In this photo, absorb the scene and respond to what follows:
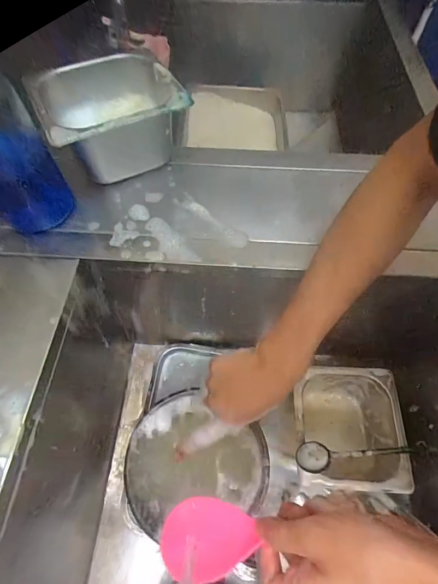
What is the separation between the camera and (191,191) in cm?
47.3

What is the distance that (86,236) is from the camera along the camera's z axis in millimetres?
436

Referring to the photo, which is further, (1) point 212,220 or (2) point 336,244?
(1) point 212,220

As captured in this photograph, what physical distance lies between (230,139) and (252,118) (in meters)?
0.124

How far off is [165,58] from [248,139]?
392 millimetres

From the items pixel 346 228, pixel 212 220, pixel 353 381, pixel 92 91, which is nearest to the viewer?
pixel 346 228

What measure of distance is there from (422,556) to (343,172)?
0.450m

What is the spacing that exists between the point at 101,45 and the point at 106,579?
1023 millimetres

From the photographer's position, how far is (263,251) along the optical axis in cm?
41.0

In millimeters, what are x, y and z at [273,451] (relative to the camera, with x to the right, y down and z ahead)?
(97, 282, 573)

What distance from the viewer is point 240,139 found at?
1.175 metres

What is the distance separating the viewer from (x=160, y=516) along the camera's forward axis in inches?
18.98

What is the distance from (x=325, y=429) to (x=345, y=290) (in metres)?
0.363

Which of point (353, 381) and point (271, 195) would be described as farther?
point (353, 381)

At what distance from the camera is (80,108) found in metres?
0.495

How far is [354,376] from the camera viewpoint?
552mm

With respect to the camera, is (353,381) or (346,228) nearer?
(346,228)

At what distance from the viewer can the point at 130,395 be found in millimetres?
630

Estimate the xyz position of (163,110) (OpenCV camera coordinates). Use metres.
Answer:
(-0.069, -0.225, 0.402)

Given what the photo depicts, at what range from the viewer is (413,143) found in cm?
29.3

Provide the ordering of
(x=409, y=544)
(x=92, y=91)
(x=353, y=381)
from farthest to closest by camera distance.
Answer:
1. (x=353, y=381)
2. (x=92, y=91)
3. (x=409, y=544)

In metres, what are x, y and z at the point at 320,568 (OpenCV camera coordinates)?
(0.077, 0.211, 0.247)
